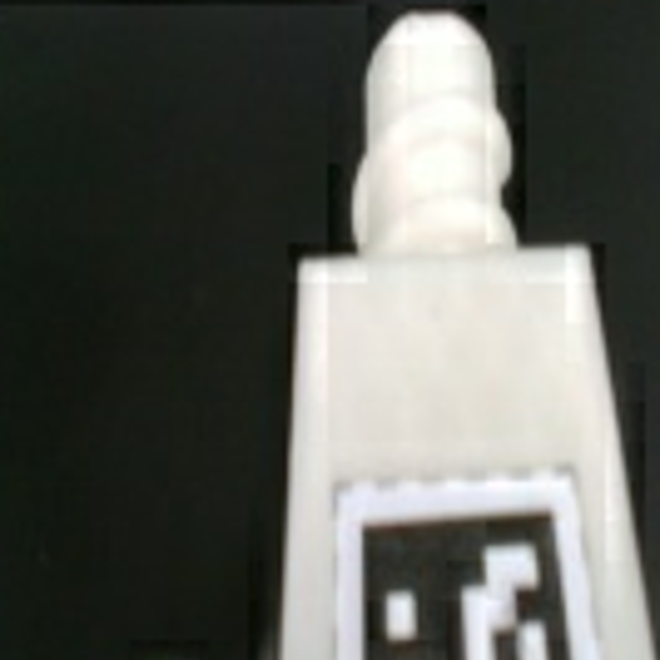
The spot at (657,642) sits 4.2 in from the camera.
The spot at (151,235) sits 5.7 in from the camera.
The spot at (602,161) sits 5.8 in from the camera.
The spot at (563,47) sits 6.3 in from the camera.
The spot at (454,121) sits 3.7 in from the camera.
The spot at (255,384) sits 5.1 in from the camera.
